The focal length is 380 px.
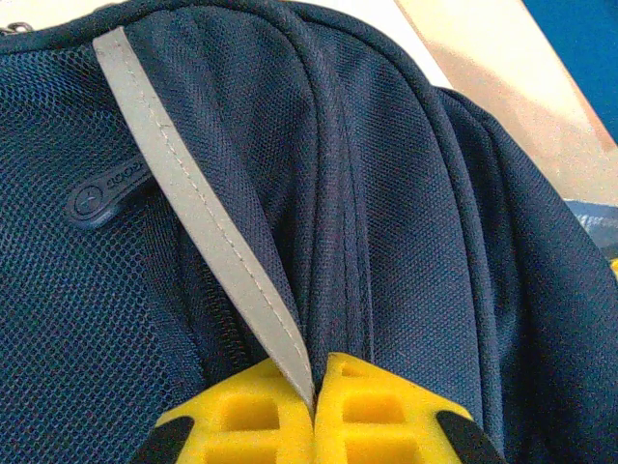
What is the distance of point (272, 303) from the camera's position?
76 mm

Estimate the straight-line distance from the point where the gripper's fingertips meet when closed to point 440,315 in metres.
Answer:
0.038

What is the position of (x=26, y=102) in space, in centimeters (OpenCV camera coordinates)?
(-8.4, -3.8, 11.2)

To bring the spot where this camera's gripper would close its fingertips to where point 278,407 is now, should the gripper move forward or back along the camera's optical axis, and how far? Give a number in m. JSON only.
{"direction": "back", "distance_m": 0.026}

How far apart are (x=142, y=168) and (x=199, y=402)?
0.066 meters

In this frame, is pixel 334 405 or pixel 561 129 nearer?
pixel 334 405

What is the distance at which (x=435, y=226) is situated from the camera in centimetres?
10.9

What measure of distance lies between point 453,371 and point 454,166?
59 mm

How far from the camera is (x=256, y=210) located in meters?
0.089

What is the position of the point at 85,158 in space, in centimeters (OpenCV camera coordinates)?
(-6.6, -2.2, 11.1)

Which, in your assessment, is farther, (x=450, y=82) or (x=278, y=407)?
(x=450, y=82)

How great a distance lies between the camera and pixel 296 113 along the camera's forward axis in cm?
10.0

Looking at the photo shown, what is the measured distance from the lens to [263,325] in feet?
0.243

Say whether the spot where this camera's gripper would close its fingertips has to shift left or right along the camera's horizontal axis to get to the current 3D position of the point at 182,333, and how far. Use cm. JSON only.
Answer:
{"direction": "left", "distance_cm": 3.5}

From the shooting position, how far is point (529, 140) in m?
0.645

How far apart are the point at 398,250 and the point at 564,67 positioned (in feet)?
2.061

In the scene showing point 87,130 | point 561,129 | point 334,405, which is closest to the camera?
point 334,405

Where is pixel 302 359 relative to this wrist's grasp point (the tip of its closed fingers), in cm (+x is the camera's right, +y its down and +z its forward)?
(-0.3, -1.0, -2.1)

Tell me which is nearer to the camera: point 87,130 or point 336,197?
point 336,197

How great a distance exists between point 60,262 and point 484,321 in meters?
0.120

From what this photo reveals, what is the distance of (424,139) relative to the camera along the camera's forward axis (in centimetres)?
11.4

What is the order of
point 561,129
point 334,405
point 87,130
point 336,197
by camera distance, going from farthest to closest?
point 561,129 > point 87,130 > point 336,197 > point 334,405

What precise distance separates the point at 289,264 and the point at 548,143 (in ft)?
2.260

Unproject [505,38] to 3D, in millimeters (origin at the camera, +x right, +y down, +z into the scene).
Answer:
(310, -305, 594)

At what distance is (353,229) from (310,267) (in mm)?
21

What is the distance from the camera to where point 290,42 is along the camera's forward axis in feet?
0.345

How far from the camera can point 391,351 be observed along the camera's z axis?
10.1 cm
